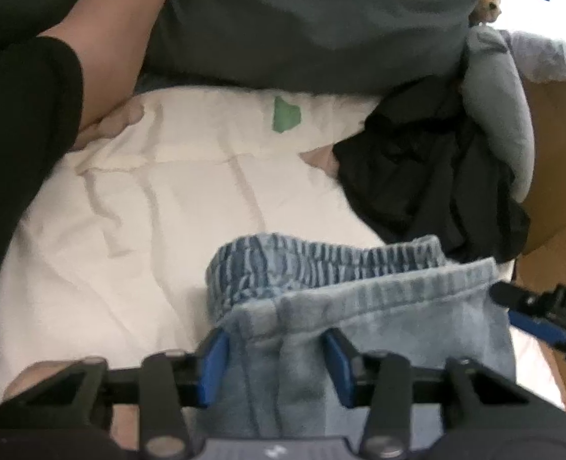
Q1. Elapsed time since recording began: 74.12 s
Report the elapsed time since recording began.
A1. 74.12 s

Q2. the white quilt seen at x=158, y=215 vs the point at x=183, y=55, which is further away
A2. point at x=183, y=55

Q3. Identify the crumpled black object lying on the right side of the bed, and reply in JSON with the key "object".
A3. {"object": "black cloth"}

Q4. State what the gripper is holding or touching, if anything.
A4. Blue-grey denim-like fabric with an elastic waistband

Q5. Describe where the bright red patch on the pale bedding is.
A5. The patch is green, not red; it's near the top middle.

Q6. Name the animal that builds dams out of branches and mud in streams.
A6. Beaver

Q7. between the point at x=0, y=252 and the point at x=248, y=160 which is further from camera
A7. point at x=248, y=160

